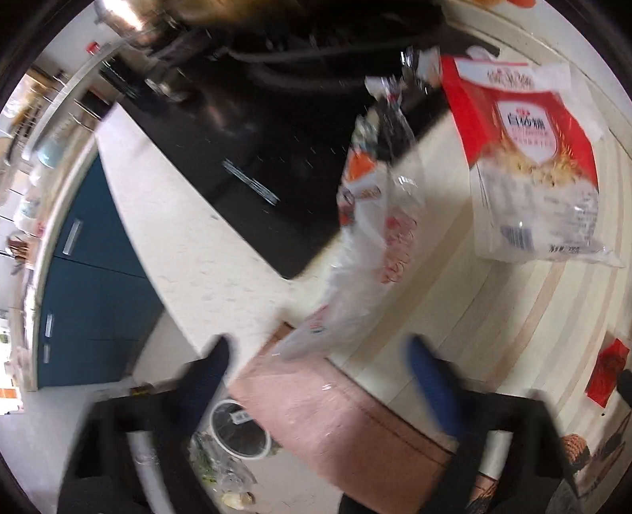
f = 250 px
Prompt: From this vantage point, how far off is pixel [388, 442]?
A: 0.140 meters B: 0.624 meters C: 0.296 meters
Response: A: 0.140 meters

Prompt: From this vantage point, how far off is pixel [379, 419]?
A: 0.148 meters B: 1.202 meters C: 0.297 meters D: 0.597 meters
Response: A: 0.148 meters

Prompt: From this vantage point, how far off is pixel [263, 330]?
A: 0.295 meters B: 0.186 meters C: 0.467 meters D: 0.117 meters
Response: B: 0.186 meters

